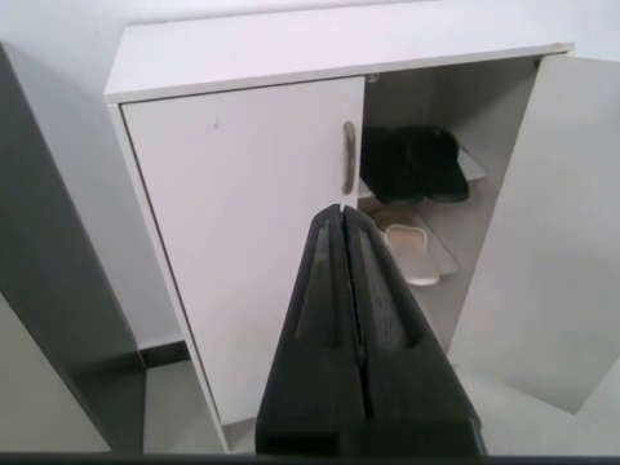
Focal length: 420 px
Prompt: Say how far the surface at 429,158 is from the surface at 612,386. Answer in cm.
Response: 85.5cm.

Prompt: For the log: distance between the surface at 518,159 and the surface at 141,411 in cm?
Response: 97.7cm.

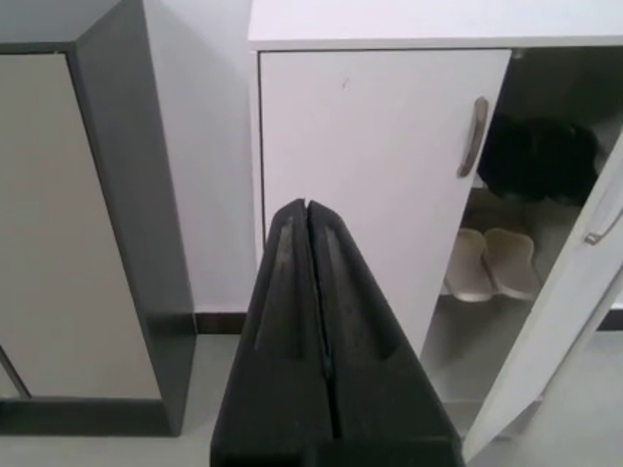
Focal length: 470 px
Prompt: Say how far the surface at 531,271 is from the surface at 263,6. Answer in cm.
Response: 63.6cm.

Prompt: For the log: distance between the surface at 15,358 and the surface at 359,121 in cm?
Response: 71.7cm.

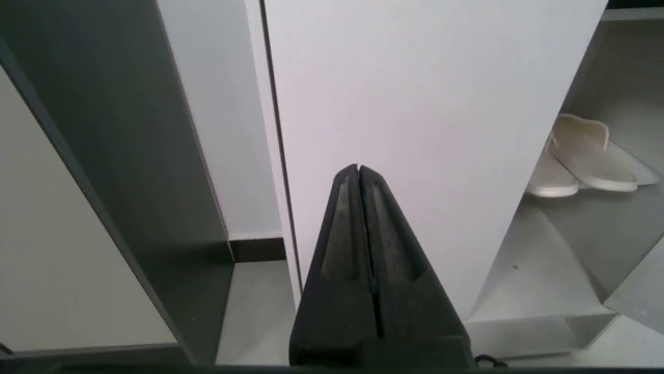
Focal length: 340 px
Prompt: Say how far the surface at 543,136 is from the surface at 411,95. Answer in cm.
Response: 15.0cm.

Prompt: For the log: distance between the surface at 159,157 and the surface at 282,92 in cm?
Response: 29.8cm.

